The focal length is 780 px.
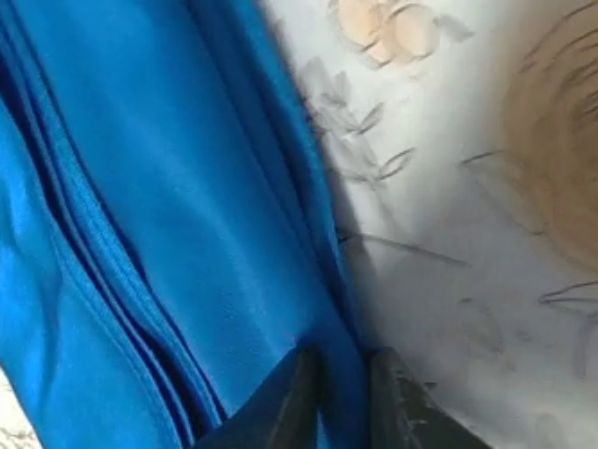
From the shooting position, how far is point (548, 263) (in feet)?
0.381

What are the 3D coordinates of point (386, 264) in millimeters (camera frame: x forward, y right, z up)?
(139, 16, -7)

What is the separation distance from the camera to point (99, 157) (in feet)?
0.570

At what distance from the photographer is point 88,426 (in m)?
0.229

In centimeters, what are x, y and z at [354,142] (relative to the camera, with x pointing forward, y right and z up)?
(13.3, 1.0, 1.4)

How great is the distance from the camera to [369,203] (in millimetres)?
137

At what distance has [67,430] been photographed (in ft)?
0.782

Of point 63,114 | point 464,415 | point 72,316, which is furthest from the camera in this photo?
point 72,316

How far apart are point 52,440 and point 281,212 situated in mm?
142

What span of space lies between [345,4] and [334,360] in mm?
65

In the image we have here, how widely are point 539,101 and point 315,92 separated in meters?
0.042

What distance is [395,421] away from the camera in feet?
0.353

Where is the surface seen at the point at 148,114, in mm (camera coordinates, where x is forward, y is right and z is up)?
(156, -29, 21)

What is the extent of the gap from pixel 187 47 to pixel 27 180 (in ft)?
0.246

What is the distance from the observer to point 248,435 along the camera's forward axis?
0.098 metres

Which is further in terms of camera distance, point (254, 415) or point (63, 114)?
point (63, 114)

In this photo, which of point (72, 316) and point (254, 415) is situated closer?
point (254, 415)

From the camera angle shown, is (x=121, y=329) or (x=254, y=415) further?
(x=121, y=329)

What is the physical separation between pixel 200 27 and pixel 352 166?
0.039 meters

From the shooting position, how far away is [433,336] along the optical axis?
0.139 meters

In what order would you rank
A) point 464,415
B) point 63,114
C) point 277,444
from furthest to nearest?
1. point 63,114
2. point 464,415
3. point 277,444

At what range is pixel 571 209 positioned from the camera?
0.360 feet

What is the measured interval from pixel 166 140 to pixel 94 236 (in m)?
0.043
